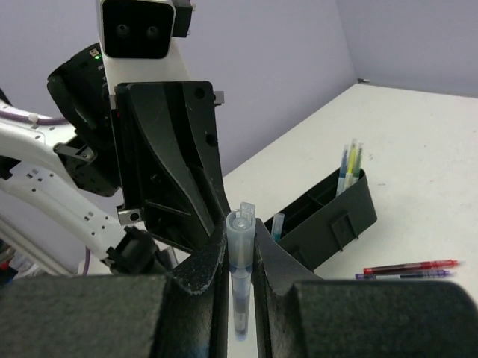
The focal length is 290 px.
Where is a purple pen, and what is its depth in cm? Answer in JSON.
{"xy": [437, 274], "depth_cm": 37.2}
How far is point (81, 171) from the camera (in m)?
0.299
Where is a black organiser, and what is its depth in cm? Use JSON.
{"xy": [323, 221], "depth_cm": 43.0}
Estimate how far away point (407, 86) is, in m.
0.774
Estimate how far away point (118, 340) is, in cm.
3.0
